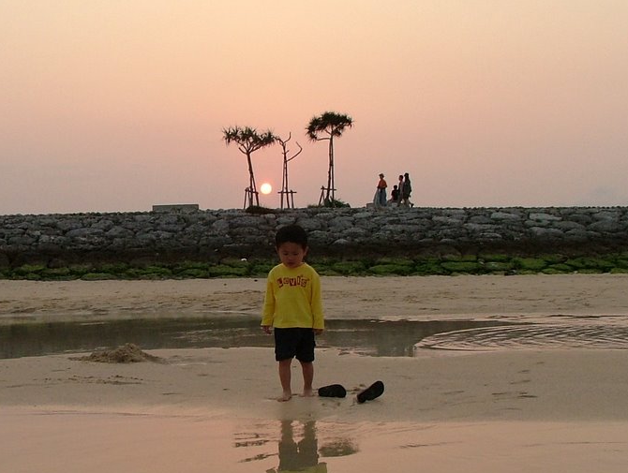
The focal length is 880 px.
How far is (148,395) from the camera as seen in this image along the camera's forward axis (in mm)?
6455

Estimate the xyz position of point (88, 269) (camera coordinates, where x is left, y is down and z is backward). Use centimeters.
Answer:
(630, 92, -2442)

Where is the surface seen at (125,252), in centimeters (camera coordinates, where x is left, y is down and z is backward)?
(572, 48, -2652)

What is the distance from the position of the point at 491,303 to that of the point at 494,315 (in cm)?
190

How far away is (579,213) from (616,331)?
1949 centimetres

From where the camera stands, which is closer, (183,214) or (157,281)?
(157,281)

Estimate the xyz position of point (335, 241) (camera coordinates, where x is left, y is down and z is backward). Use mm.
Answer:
(-647, 151, -27540)

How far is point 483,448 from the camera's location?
4.42 meters

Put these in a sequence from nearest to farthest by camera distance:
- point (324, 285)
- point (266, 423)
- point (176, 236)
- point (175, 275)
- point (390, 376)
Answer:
1. point (266, 423)
2. point (390, 376)
3. point (324, 285)
4. point (175, 275)
5. point (176, 236)

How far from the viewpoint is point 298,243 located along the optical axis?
691cm

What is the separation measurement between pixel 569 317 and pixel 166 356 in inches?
250

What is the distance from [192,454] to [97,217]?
85.7 ft

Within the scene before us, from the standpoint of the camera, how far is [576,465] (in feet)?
13.1

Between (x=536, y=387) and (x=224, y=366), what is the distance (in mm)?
2923

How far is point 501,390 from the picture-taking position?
629 centimetres

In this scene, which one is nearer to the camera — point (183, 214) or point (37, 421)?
point (37, 421)

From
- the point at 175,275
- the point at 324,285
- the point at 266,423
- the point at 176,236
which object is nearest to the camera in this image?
the point at 266,423

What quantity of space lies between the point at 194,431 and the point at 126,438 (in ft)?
1.39

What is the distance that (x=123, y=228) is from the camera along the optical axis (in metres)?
28.5

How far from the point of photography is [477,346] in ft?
31.7

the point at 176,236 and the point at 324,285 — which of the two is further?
the point at 176,236

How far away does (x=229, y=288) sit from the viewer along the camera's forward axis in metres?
19.3

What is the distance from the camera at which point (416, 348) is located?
964cm
